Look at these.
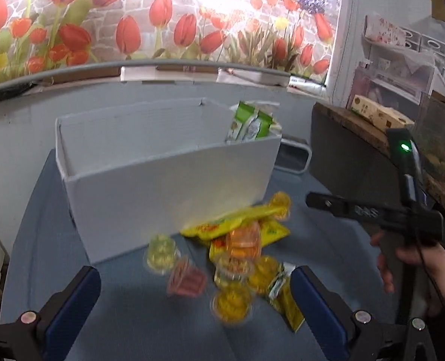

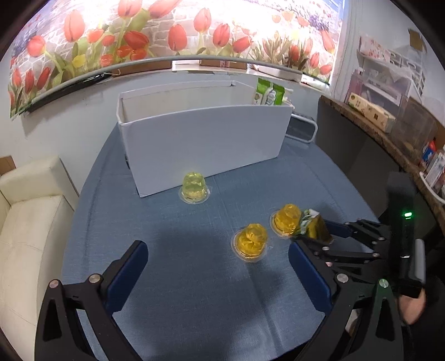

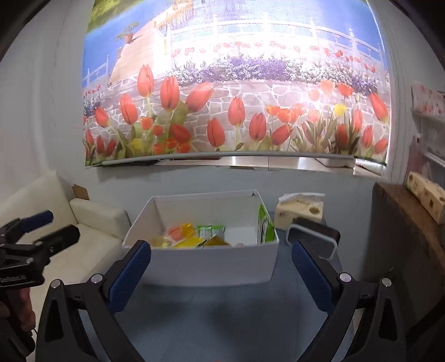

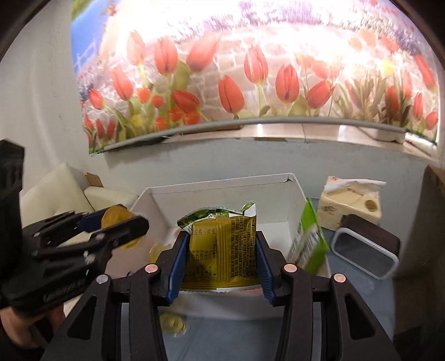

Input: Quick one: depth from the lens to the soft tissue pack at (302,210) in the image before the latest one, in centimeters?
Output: 41.3 cm, roughly.
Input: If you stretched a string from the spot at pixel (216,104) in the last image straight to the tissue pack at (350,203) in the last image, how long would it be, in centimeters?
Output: approx 38.5 cm
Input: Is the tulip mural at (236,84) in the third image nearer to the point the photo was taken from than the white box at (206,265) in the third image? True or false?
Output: false
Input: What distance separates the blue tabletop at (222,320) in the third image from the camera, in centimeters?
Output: Around 24.5 cm.
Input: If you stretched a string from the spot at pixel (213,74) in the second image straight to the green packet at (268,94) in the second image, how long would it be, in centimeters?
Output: Roughly 32.0 cm in a straight line.
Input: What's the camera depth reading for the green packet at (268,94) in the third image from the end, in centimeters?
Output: It's 28.6 cm away.
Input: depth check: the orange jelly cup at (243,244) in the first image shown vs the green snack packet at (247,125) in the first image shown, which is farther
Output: The green snack packet.
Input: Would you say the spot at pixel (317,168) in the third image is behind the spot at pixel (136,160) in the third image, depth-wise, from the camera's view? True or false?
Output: false
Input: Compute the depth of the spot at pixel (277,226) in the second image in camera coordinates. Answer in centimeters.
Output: 22.3 cm, roughly.
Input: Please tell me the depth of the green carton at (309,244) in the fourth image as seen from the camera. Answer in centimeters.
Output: The depth is 15.9 cm.
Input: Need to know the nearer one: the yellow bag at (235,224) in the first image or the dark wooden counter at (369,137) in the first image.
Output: the yellow bag
